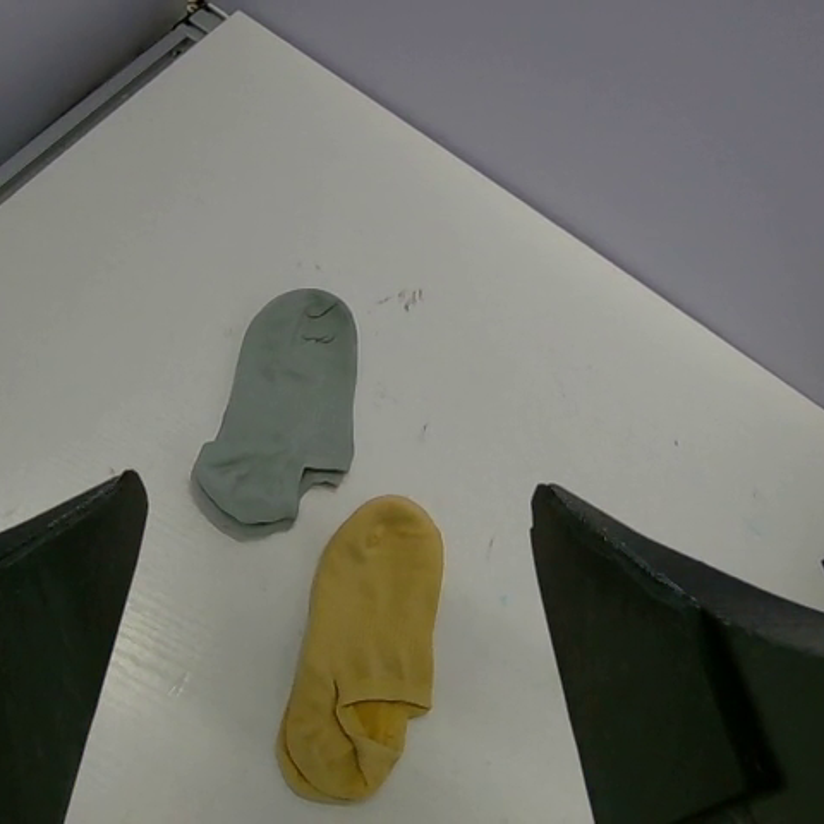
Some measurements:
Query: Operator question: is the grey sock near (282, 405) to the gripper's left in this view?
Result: Yes
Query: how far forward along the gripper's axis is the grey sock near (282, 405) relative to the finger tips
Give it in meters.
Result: 0.182
